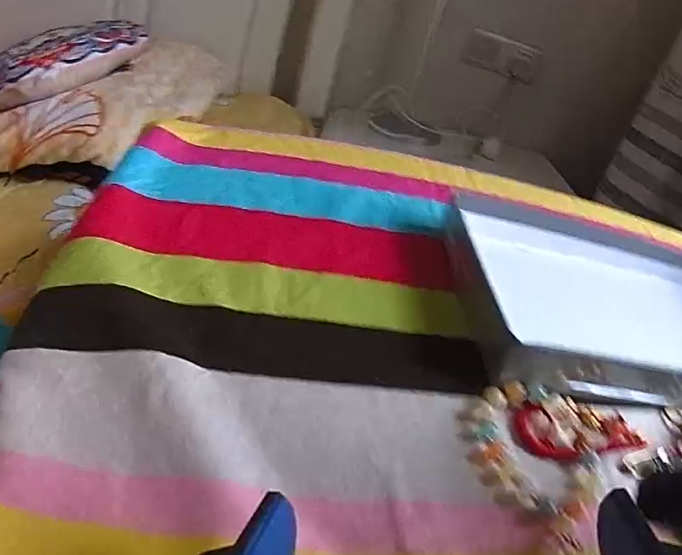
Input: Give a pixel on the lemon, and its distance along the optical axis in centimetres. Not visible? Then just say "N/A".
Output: N/A
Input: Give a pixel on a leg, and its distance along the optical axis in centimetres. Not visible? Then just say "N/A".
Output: N/A
Input: Locate the soft striped blanket with one point. Not visible? Then just say "N/A".
Output: (x=196, y=403)
